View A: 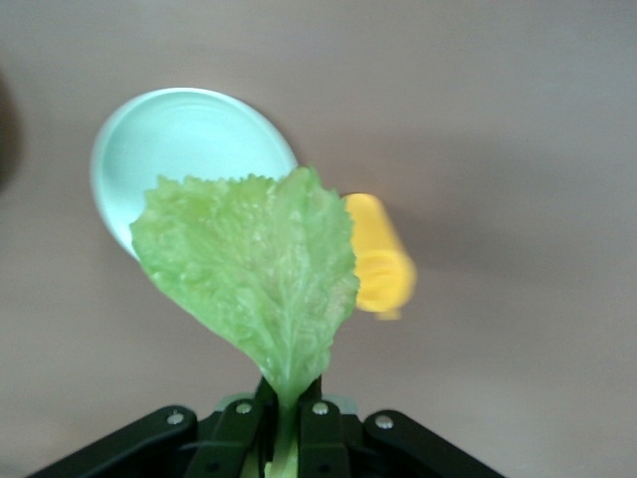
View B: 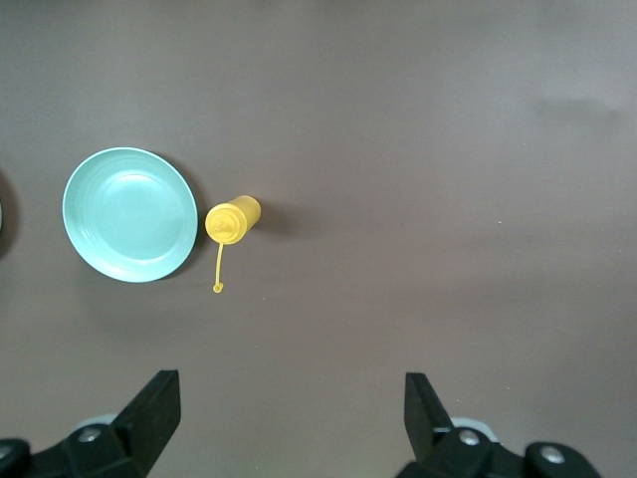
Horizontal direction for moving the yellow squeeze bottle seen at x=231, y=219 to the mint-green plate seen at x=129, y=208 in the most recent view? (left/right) Left.
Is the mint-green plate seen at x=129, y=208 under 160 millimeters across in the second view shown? No.
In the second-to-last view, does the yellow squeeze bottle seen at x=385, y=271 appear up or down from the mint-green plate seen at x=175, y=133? Down.
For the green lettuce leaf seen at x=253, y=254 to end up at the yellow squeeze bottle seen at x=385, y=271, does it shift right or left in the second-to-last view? Right.
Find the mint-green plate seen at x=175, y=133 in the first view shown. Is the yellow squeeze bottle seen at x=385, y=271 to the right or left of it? Right.
